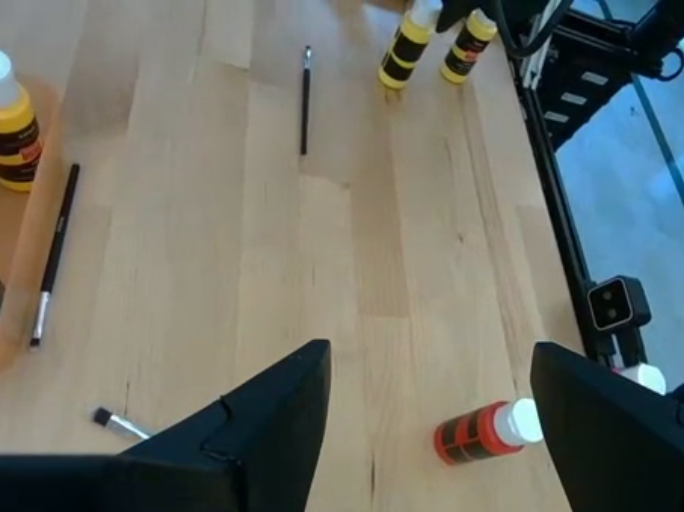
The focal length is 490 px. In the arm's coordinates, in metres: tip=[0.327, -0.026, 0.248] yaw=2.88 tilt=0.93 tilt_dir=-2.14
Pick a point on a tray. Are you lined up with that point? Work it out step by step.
Tray: pixel (3, 219)
Where the gripper would land if lowered vertically: (254, 489)
Error right in the picture ≈ -0.188 m
Error up in the picture ≈ 0.159 m
Picture right, in the arm's axes = (cos(yaw), sin(yaw)) = (cos(2.88), sin(2.88)) = (-0.966, 0.259)
Picture up, in the arm's axes = (-sin(yaw), cos(yaw)) = (-0.259, -0.966)
Move = error right × picture right + error up × picture up = -0.188 × (-0.966, 0.259) + 0.159 × (-0.259, -0.966) = (0.140, -0.202) m
New position = tip + move = (0.327, -0.026) + (0.140, -0.202) = (0.467, -0.228) m
Distance to move = √(0.140² + (-0.202)²) = 0.246 m
Lined up (within 0.02 m)? 0.246 ≥ 0.02, so no
